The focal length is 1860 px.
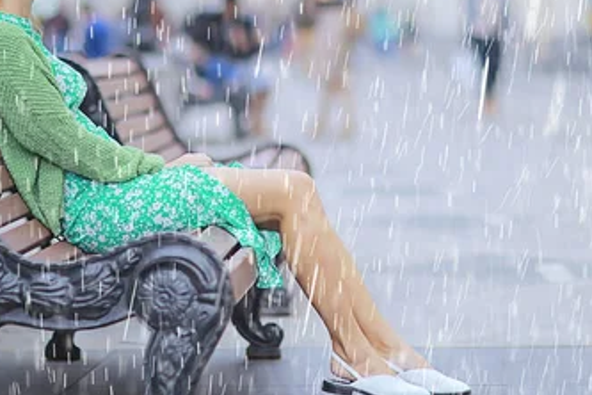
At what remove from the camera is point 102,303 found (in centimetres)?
516

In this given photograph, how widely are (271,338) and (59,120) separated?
157 centimetres

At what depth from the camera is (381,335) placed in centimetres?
597

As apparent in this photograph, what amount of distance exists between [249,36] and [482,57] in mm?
4797

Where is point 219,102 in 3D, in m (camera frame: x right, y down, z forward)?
(-0.83, -1.03, 20.19)

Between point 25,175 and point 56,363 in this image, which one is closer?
point 25,175

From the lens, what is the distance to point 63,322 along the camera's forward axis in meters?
5.21

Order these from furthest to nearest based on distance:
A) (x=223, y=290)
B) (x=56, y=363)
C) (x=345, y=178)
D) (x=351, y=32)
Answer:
(x=351, y=32), (x=345, y=178), (x=56, y=363), (x=223, y=290)

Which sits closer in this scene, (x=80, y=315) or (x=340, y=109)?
(x=80, y=315)

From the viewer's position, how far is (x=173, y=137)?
853 centimetres

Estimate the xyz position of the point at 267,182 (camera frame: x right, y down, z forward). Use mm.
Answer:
(-87, -46, 5703)

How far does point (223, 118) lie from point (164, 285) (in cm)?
1922

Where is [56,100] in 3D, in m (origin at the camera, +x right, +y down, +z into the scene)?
(-0.71, -0.29, 5.52)

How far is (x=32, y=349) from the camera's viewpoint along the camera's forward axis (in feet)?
23.0

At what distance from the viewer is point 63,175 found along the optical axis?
572 centimetres

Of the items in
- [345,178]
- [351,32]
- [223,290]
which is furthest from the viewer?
[351,32]

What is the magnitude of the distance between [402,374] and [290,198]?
701 mm

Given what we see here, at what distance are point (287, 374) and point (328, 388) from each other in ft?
1.57

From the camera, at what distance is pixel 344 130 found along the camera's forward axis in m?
19.2

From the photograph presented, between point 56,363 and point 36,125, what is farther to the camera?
point 56,363

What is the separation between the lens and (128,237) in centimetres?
566

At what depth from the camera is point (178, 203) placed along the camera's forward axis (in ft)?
18.5

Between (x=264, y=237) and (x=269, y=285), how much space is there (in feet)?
0.58
